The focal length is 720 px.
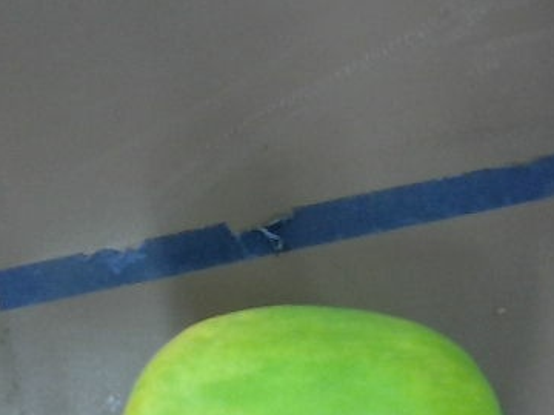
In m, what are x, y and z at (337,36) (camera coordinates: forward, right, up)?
(0.169, 0.014, 0.040)

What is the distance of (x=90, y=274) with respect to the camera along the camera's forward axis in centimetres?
17.6

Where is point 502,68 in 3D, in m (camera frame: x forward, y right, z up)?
(0.168, 0.053, 0.033)

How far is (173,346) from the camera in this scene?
0.153 metres

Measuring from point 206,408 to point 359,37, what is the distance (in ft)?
0.300

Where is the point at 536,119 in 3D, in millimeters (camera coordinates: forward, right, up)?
(169, 61, 21)

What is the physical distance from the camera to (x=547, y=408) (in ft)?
0.571

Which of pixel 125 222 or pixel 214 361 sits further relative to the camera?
pixel 125 222

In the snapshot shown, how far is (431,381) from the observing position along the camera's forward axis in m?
0.138

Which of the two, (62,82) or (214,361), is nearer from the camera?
(214,361)

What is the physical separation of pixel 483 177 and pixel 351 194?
0.032 meters

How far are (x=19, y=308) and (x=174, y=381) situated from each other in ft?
0.195

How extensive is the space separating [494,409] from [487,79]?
0.076 m

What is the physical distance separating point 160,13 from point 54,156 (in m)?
0.042

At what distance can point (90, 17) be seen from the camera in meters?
0.171

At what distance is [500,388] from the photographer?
17.4 centimetres

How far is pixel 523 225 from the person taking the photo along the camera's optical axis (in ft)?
0.560

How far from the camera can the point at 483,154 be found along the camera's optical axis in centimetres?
17.0

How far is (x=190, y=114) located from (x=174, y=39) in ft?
0.058

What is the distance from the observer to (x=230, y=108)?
0.171m
